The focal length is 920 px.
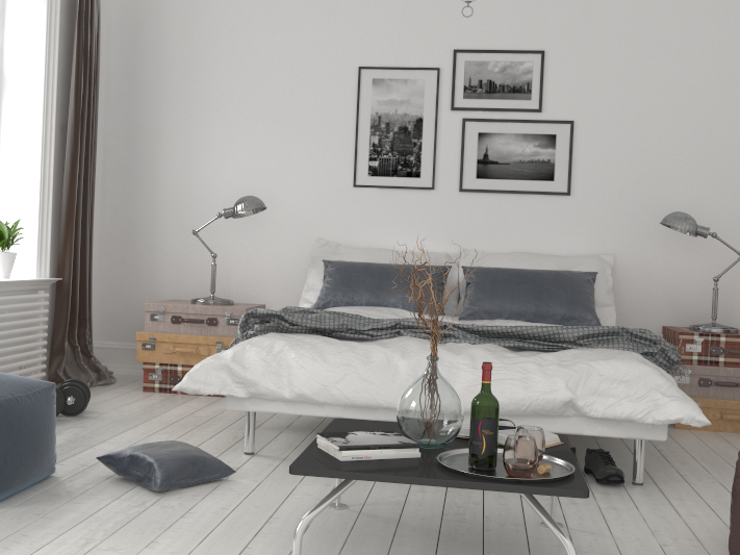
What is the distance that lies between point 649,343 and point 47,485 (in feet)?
8.62

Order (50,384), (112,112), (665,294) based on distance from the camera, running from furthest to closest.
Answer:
(112,112) → (665,294) → (50,384)

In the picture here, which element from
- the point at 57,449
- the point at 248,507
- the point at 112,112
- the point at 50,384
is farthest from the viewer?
the point at 112,112

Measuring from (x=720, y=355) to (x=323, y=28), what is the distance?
10.8 feet

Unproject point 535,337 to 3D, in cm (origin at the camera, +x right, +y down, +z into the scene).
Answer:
(76, 28, 426)

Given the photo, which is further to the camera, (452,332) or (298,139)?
(298,139)

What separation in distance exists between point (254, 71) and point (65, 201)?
61.6 inches

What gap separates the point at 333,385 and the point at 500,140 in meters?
2.80

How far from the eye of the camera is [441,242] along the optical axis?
20.2ft

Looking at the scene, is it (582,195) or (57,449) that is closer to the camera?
(57,449)

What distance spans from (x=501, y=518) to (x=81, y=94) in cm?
394

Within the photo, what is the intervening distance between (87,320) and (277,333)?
223 cm

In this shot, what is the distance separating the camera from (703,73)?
5.95 meters

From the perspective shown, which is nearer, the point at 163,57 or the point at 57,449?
the point at 57,449

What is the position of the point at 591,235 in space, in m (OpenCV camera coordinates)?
(1.44, -0.27, 6.05)

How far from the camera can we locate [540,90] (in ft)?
19.9

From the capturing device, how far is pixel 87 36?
5.84 meters

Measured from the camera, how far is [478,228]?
6.14 metres

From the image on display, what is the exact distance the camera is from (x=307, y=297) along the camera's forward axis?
19.1 ft

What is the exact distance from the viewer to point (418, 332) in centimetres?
434

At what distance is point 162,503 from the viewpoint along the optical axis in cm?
325

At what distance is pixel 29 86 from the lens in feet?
18.5

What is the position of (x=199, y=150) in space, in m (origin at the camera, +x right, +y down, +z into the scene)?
(-1.18, -0.88, 6.36)
